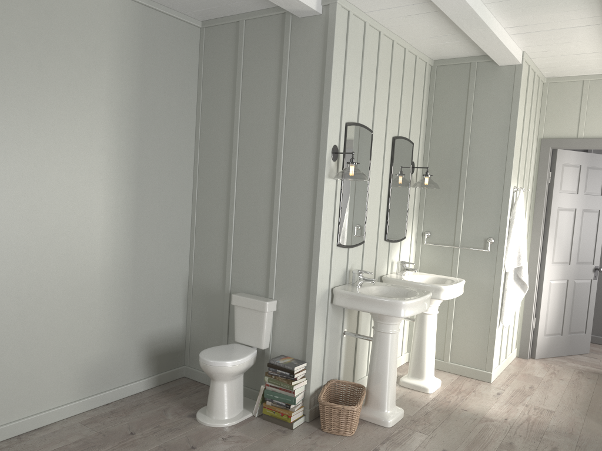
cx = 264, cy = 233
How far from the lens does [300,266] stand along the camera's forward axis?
3.49 meters

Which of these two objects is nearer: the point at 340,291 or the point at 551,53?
the point at 340,291

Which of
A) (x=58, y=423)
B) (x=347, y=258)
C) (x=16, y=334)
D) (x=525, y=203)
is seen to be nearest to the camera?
(x=16, y=334)

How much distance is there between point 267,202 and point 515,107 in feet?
7.53

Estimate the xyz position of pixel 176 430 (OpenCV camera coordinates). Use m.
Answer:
(-0.56, 1.24, 3.26)

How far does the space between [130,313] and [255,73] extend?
1.91 metres

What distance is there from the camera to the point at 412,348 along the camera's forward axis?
4.25 meters

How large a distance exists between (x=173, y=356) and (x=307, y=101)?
2.18m

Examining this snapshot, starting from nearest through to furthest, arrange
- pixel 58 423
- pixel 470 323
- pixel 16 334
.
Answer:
pixel 16 334, pixel 58 423, pixel 470 323

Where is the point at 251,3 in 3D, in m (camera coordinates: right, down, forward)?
(-0.08, -1.55, 3.48)

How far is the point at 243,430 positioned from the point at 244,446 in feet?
0.67

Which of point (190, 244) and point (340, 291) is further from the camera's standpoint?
point (190, 244)

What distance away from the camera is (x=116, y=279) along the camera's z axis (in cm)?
356

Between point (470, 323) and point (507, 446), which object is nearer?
point (507, 446)

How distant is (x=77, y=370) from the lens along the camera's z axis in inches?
133

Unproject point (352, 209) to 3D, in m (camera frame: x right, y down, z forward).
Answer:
(0.62, -0.17, 3.68)

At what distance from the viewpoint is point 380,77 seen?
12.7 ft

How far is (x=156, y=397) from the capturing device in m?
3.75

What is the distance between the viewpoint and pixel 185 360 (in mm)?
4173

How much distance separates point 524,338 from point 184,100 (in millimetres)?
4028

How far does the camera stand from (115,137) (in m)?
3.44

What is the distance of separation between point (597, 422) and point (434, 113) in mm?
2764

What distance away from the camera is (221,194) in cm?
389
